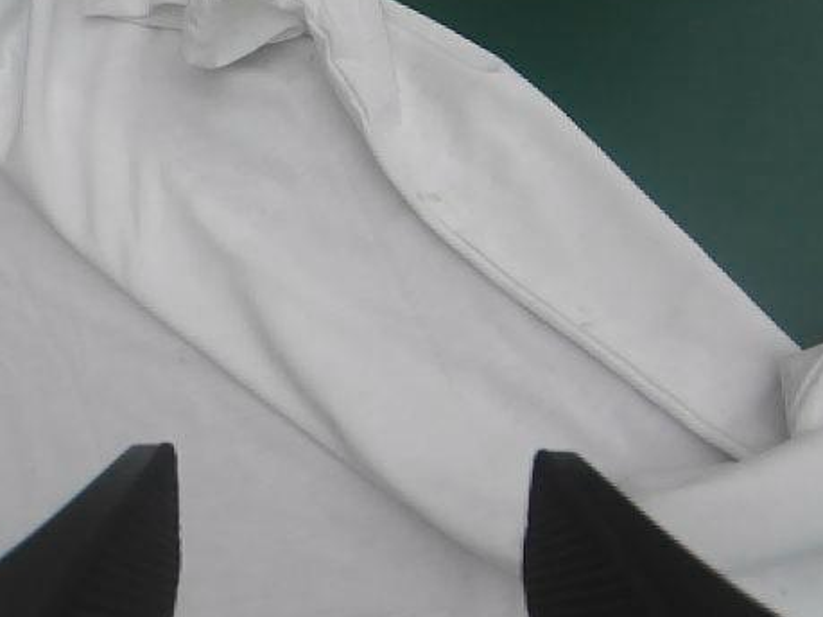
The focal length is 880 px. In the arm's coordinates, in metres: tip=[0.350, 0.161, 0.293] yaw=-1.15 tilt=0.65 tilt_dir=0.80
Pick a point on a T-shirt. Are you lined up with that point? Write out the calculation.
T-shirt: at (221, 339)
Where the gripper would land if it went straight down: (495, 499)
Error right in the image ~ -0.106 m
Error up in the image ~ 0.059 m
Image right, in the arm's axes = (cos(yaw), sin(yaw)) = (cos(-1.15), sin(-1.15)) = (0.408, -0.913)
Image up, in the arm's axes = (-sin(yaw), cos(yaw)) = (0.913, 0.408)
Move = error right * image right + error up * image up = -0.106 * (0.408, -0.913) + 0.059 * (0.913, 0.408) = (0.011, 0.121) m
Goal = tip + move = (0.350, 0.161) + (0.011, 0.121) = (0.361, 0.282) m
Distance to move = sqrt(0.011**2 + 0.121**2) = 0.121 m
Lined up (within 0.02 m)? 0.121 >= 0.02, so no
